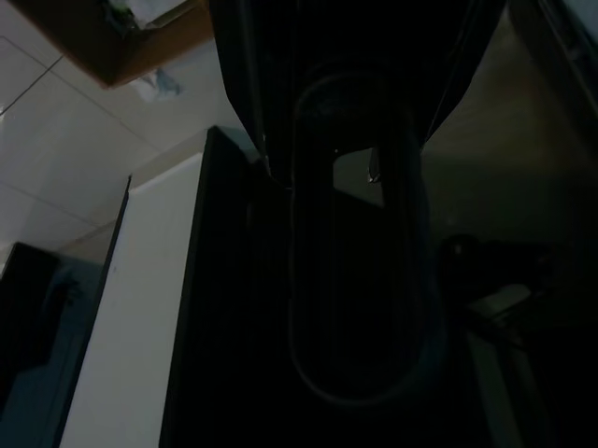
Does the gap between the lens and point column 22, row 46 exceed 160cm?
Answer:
No
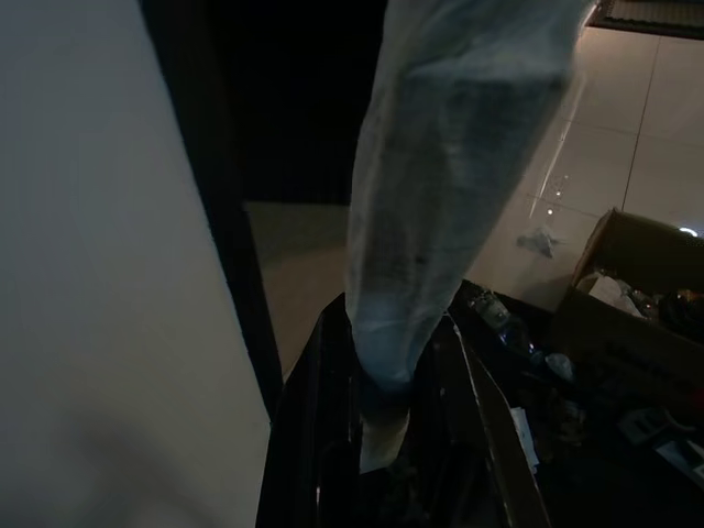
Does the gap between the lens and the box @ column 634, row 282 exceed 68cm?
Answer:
Yes
